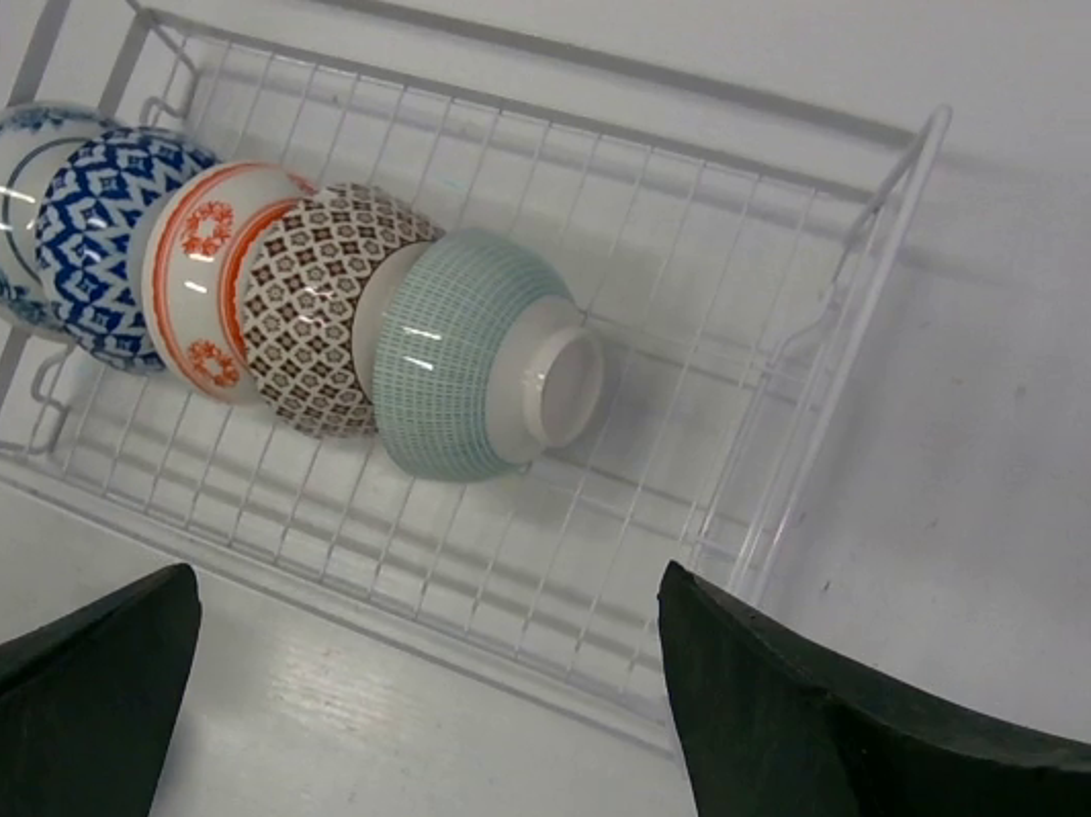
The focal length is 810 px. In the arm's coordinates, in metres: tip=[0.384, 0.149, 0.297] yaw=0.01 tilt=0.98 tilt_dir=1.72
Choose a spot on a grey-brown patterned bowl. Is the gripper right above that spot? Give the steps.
Grey-brown patterned bowl: at (318, 308)
Where the gripper would land: (557, 570)
Error right in the image: about -0.081 m
Error up in the image: about 0.103 m
Image right, in the arm's axes = (cos(yaw), sin(yaw)) = (cos(0.01), sin(0.01)) = (1.000, 0.010)
Image up, in the arm's axes = (-sin(yaw), cos(yaw)) = (-0.010, 1.000)
Move = error right * image right + error up * image up = -0.081 * (1.000, 0.010) + 0.103 * (-0.010, 1.000) = (-0.082, 0.102) m
Target = tip + move = (0.384, 0.149) + (-0.082, 0.102) = (0.302, 0.251) m
Distance to move = sqrt((-0.082)^2 + 0.102^2) = 0.131 m
Lined up (within 0.02 m)? 0.131 >= 0.02, so no
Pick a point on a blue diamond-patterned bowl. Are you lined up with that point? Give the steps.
Blue diamond-patterned bowl: at (109, 246)
Where the gripper would land: (557, 570)
Error right in the image: about -0.176 m
Error up in the image: about 0.136 m
Image right, in the arm's axes = (cos(yaw), sin(yaw)) = (cos(0.01), sin(0.01)) = (1.000, 0.010)
Image up, in the arm's axes = (-sin(yaw), cos(yaw)) = (-0.010, 1.000)
Move = error right * image right + error up * image up = -0.176 * (1.000, 0.010) + 0.136 * (-0.010, 1.000) = (-0.177, 0.134) m
Target = tip + move = (0.384, 0.149) + (-0.177, 0.134) = (0.207, 0.283) m
Distance to move = sqrt((-0.177)^2 + 0.134^2) = 0.222 m
Lined up (within 0.02 m)? 0.222 >= 0.02, so no
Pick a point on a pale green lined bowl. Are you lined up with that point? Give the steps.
Pale green lined bowl: at (467, 359)
Where the gripper would land: (557, 570)
Error right in the image: about -0.021 m
Error up in the image: about 0.080 m
Image right, in the arm's axes = (cos(yaw), sin(yaw)) = (cos(0.01), sin(0.01)) = (1.000, 0.010)
Image up, in the arm's axes = (-sin(yaw), cos(yaw)) = (-0.010, 1.000)
Move = error right * image right + error up * image up = -0.021 * (1.000, 0.010) + 0.080 * (-0.010, 1.000) = (-0.022, 0.080) m
Target = tip + move = (0.384, 0.149) + (-0.022, 0.080) = (0.362, 0.229) m
Distance to move = sqrt((-0.022)^2 + 0.080^2) = 0.083 m
Lined up (within 0.02 m)? 0.083 >= 0.02, so no
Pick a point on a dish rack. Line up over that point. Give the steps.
Dish rack: at (713, 308)
Where the gripper would land: (557, 570)
Error right in the image: about 0.083 m
Error up in the image: about 0.137 m
Image right, in the arm's axes = (cos(yaw), sin(yaw)) = (cos(0.01), sin(0.01)) = (1.000, 0.010)
Image up, in the arm's axes = (-sin(yaw), cos(yaw)) = (-0.010, 1.000)
Move = error right * image right + error up * image up = 0.083 * (1.000, 0.010) + 0.137 * (-0.010, 1.000) = (0.082, 0.138) m
Target = tip + move = (0.384, 0.149) + (0.082, 0.138) = (0.466, 0.287) m
Distance to move = sqrt(0.082^2 + 0.138^2) = 0.161 m
Already lined up (within 0.02 m)? 0.161 >= 0.02, so no
